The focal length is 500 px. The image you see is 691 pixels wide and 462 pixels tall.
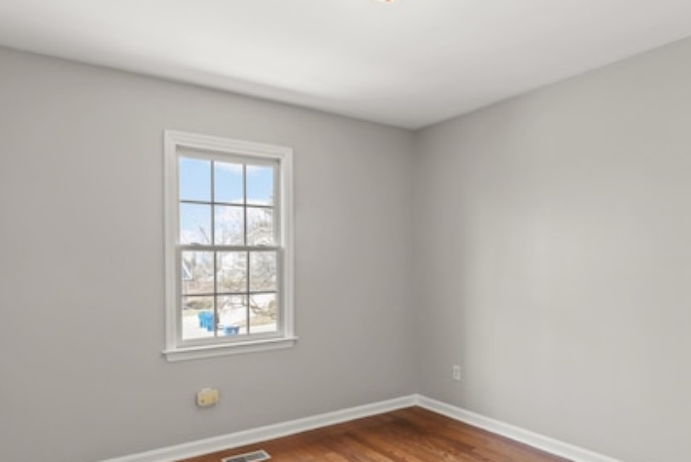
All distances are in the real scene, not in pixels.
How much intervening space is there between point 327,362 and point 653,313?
7.60 ft

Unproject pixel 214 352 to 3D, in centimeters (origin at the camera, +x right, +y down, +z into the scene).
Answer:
(-91, 85, 347)

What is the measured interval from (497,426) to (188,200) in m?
2.82

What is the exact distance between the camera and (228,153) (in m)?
3.67

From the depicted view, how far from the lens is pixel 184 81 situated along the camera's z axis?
346 centimetres

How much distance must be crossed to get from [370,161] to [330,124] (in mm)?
483

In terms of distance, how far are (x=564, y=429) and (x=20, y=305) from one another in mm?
3462

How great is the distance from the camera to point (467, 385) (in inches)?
159

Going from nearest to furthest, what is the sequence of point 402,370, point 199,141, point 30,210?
point 30,210 < point 199,141 < point 402,370

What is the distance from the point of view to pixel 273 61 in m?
3.16

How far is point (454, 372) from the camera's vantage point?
4161mm

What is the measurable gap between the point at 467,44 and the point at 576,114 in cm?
97

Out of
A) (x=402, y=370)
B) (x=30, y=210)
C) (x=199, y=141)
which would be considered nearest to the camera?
(x=30, y=210)

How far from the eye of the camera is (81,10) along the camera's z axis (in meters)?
2.54

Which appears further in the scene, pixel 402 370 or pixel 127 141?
pixel 402 370

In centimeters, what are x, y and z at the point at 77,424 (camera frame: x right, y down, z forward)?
(-160, 116, 295)

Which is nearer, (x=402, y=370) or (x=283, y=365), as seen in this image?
(x=283, y=365)

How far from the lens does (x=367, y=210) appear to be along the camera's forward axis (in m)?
4.35

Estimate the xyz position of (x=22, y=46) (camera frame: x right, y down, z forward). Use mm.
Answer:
(-1802, -1023, 2902)

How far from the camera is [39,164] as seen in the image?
2962 mm

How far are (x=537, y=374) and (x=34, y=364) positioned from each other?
322 centimetres

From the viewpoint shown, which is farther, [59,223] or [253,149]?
[253,149]

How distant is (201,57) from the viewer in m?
3.09
